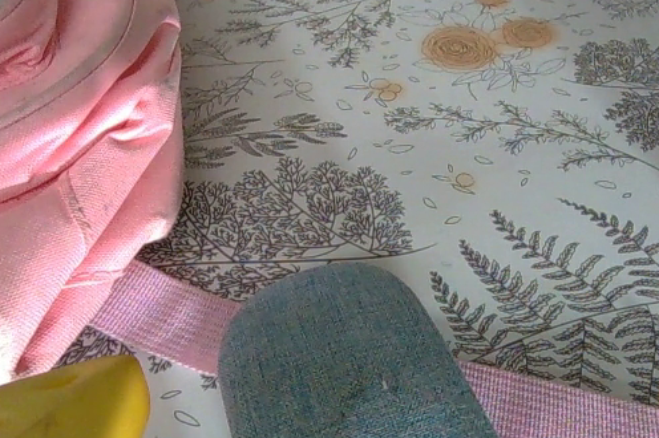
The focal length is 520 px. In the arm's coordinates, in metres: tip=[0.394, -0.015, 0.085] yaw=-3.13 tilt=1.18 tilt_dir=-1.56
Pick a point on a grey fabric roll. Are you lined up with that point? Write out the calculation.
Grey fabric roll: at (356, 386)
Going straight down, the gripper lands at: (403, 437)
Error right in the picture ≈ -0.011 m
Error up in the picture ≈ 0.012 m
Picture right, in the arm's axes = (cos(yaw), sin(yaw)) = (cos(-3.13), sin(-3.13)) = (-1.000, -0.012)
Picture up, in the arm's axes = (-sin(yaw), cos(yaw)) = (0.012, -1.000)
Move = error right * picture right + error up * picture up = -0.011 * (-1.000, -0.012) + 0.012 * (0.012, -1.000) = (0.011, -0.012) m
Goal = tip + move = (0.394, -0.015) + (0.011, -0.012) = (0.405, -0.027) m
Length of the move = sqrt(0.011^2 + (-0.012)^2) = 0.016 m
Lined up (within 0.02 m)? 0.016 < 0.02, so yes
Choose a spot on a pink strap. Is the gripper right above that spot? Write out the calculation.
Pink strap: at (594, 428)
Going straight down, the gripper lands at: (403, 437)
Error right in the picture ≈ 0.057 m
Error up in the picture ≈ 0.012 m
Picture right, in the arm's axes = (cos(yaw), sin(yaw)) = (cos(-3.13), sin(-3.13)) = (-1.000, -0.012)
Picture up, in the arm's axes = (-sin(yaw), cos(yaw)) = (0.012, -1.000)
Move = error right * picture right + error up * picture up = 0.057 * (-1.000, -0.012) + 0.012 * (0.012, -1.000) = (-0.057, -0.013) m
Goal = tip + move = (0.394, -0.015) + (-0.057, -0.013) = (0.337, -0.028) m
Length of the move = sqrt((-0.057)^2 + (-0.013)^2) = 0.058 m
Lined up (within 0.02 m)? 0.058 >= 0.02, so no
